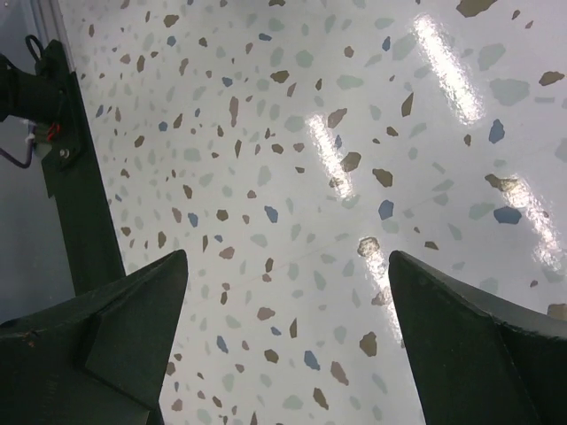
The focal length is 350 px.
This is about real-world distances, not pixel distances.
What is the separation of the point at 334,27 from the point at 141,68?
0.263 metres

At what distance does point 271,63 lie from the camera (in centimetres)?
33.1

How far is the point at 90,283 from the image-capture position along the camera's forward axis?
1.543 ft

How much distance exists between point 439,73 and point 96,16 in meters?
0.486

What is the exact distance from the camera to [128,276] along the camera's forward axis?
0.359ft

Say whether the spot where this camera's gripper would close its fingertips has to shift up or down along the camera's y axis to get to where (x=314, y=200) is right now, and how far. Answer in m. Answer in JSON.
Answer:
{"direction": "up", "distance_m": 0.033}

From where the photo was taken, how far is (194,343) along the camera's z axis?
0.376 metres

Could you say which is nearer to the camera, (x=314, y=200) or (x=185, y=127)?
(x=314, y=200)

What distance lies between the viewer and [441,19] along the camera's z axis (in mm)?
253

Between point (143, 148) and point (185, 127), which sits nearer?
point (185, 127)

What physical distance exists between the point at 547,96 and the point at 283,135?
0.200 m

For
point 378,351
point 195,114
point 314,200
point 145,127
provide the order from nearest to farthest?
point 378,351 < point 314,200 < point 195,114 < point 145,127

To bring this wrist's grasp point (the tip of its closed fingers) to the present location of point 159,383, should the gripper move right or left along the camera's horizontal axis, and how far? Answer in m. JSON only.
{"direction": "left", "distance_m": 0.043}

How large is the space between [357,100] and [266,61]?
0.107m

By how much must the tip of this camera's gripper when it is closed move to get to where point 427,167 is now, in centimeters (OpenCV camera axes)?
(10.3, -5.5, 10.8)

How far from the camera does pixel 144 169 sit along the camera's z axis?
1.393ft

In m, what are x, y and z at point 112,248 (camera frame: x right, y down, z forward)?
(-0.233, 0.040, 0.452)

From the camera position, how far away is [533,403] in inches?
2.47

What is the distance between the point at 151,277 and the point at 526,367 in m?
0.100

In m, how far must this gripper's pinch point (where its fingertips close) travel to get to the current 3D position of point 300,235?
0.162

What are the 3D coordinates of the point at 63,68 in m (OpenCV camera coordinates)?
(-0.341, -0.224, 0.516)

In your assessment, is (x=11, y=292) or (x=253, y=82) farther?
(x=11, y=292)

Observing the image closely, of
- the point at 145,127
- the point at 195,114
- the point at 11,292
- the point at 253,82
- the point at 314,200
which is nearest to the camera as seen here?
the point at 314,200

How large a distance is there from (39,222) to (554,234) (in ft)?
2.144

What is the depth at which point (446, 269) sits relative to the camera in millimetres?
249

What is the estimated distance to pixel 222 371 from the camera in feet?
1.163

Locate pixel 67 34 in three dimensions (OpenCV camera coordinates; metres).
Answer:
(-0.341, -0.280, 0.527)
